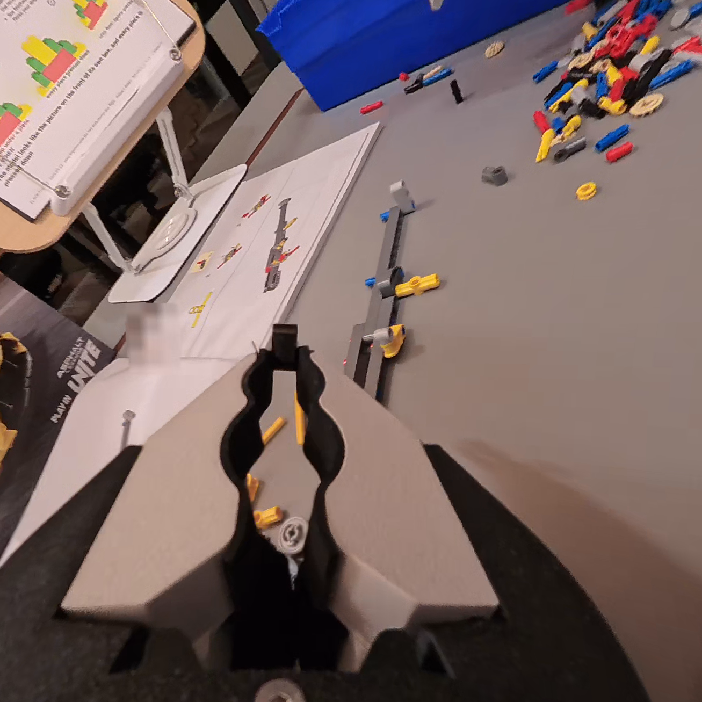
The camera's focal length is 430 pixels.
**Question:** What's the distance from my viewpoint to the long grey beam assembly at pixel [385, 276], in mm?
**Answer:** approximately 267 millimetres

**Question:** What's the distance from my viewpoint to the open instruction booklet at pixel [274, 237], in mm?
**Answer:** approximately 406 millimetres

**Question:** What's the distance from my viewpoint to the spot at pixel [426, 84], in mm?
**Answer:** approximately 425 millimetres

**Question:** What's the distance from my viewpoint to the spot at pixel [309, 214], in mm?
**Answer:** approximately 395 millimetres

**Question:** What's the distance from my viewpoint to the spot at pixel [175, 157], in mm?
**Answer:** approximately 559 millimetres

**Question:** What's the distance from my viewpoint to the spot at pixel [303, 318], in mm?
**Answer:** approximately 311 millimetres

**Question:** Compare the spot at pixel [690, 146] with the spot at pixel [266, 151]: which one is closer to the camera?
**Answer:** the spot at pixel [690, 146]

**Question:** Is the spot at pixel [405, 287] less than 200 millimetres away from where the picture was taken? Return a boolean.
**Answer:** false

